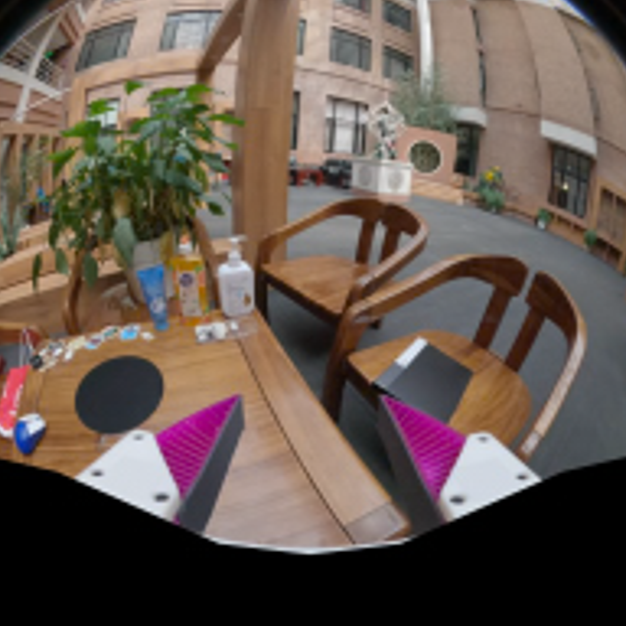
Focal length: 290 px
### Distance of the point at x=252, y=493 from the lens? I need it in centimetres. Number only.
33.5

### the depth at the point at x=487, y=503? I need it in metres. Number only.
0.057

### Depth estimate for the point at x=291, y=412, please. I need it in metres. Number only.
0.471

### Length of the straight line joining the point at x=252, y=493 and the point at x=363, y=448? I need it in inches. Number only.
33.0

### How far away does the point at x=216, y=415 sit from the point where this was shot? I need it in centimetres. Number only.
13.1

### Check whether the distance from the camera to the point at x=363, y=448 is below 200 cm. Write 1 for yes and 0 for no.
1

